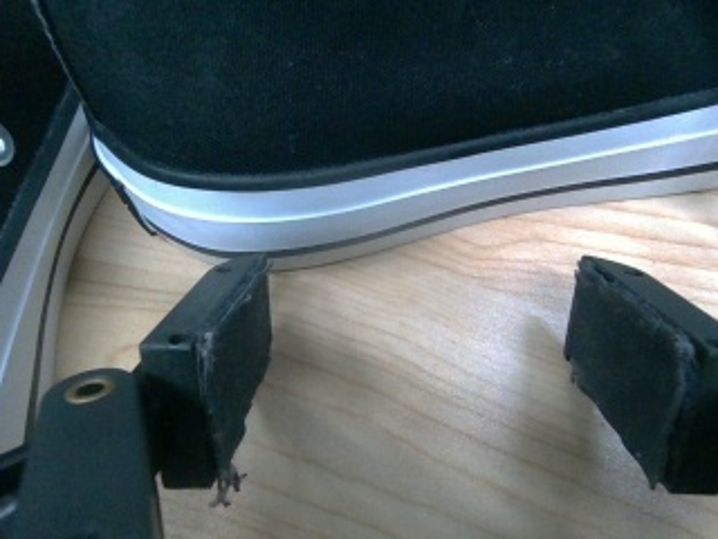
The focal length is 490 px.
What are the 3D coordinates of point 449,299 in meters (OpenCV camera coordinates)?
(0.026, 0.009, 0.136)

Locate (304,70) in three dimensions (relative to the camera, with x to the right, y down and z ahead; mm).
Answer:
(-11, -40, 99)

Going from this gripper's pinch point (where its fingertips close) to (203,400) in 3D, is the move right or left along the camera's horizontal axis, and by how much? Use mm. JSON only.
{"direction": "left", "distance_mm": 34}

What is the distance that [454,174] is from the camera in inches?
4.54

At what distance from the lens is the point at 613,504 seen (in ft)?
0.372

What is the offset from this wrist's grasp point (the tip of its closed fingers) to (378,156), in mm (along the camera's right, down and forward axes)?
(-7, -35, 2)

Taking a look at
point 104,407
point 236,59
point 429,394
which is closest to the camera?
point 104,407

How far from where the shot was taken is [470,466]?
0.122 meters

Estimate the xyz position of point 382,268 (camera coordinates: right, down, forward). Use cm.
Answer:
(0.7, 0.0, 14.2)

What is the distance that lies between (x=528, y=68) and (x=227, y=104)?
0.063m

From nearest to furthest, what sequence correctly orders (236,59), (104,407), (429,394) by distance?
(104,407), (236,59), (429,394)

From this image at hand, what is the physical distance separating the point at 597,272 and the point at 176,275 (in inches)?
4.79

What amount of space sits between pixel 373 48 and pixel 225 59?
2.9 centimetres

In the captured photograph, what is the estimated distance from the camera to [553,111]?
4.25 inches

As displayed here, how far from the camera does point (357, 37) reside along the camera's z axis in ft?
0.312

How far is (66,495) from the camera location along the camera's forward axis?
5.0 cm

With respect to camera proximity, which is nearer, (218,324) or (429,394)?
(218,324)

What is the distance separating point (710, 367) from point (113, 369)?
0.269 feet

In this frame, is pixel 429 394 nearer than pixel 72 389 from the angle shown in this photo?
No

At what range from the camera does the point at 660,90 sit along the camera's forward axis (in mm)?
106

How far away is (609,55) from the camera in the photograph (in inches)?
3.92

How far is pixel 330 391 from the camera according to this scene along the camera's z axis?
0.133m

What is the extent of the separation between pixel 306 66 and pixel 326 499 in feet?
0.339

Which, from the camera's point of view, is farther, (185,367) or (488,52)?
(488,52)

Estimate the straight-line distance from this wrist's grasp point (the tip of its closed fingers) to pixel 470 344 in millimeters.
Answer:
29

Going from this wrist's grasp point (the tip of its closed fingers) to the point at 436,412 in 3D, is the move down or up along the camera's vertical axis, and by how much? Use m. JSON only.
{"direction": "down", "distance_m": 0.029}
